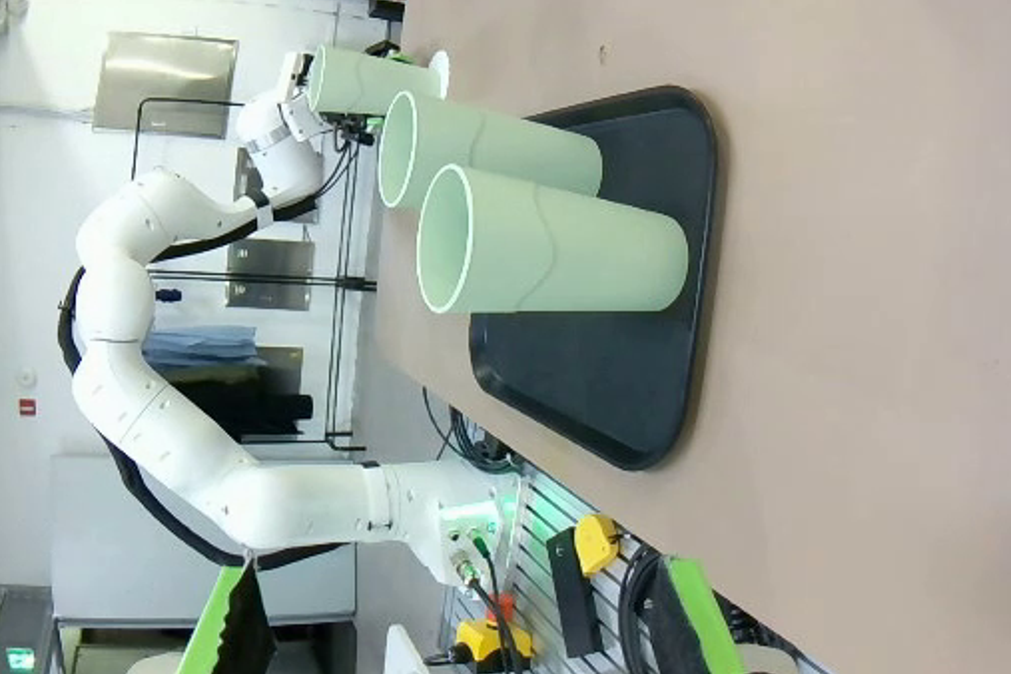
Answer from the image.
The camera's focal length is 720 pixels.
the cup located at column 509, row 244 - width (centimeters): 7.2
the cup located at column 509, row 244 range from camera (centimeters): 38.6
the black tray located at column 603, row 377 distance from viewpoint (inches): 21.1
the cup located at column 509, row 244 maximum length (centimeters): 17.1
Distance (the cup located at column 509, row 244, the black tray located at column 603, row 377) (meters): 0.186
